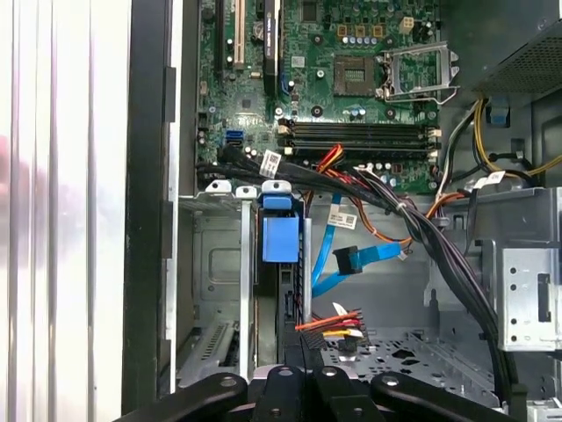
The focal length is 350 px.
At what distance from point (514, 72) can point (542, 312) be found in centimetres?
20.0

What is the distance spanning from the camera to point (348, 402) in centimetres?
9.5

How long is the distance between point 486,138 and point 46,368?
0.52 metres

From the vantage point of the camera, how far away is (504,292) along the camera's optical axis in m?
0.20

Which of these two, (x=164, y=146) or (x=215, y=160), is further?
(x=215, y=160)

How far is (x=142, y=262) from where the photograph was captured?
0.611ft

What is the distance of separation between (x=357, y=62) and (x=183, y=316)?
0.971ft

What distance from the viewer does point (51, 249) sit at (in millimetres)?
358

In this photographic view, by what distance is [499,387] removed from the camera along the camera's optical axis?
8.89 inches

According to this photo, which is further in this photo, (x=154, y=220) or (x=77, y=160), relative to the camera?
(x=77, y=160)

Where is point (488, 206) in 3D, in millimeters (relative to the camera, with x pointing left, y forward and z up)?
(-164, 270, 7)

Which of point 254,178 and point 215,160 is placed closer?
point 254,178

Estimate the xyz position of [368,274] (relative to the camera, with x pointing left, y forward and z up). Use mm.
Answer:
(-94, 364, -63)

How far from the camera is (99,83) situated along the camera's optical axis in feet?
1.20

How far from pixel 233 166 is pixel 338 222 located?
104 millimetres

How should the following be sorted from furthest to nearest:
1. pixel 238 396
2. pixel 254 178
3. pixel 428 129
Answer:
pixel 428 129, pixel 254 178, pixel 238 396

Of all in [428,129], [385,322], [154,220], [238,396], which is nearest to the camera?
[238,396]

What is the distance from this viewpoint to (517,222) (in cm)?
24.0

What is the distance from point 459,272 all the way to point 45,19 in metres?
0.46

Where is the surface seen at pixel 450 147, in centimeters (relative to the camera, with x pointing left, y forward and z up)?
(-17.4, 35.1, 6.8)

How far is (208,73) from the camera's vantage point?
35.0 centimetres

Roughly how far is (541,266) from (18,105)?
0.48 meters

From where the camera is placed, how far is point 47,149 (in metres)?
0.36
